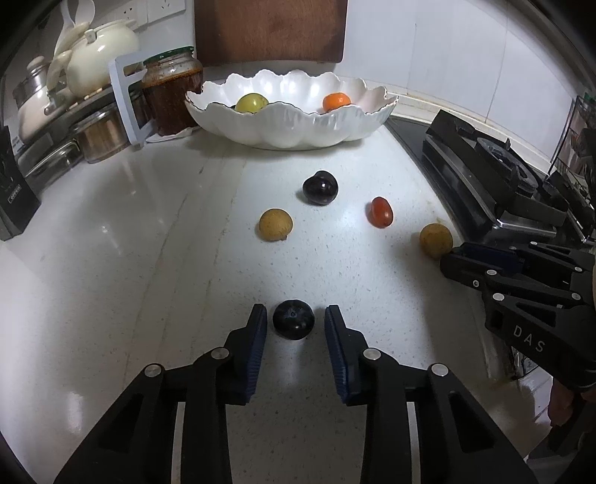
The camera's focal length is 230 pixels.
- Find the difference in distance from the camera, the yellow-green fruit seen at [252, 103] versus the dark blue berry seen at [293, 325]. (Unit: cm) No need to be exact.
- Approx. 13 cm.
- how far the orange fruit seen at [336, 101] from the jar seen at [172, 95]
(Unit: cm) No need to be exact.
- Approx. 24 cm.
- Tell me the distance from the viewpoint to the white table seen at [130, 242]. (Unit: cm) No need to be exact.
- Approx. 16 cm.
- Need depth of the red oval fruit seen at [381, 212] from the camera. (Unit: cm) No need to be exact.
- Approx. 17 cm.
- the depth at the scalloped white bowl seen at [298, 127]? (Unit: cm) No need to be exact.
- Approx. 19 cm.
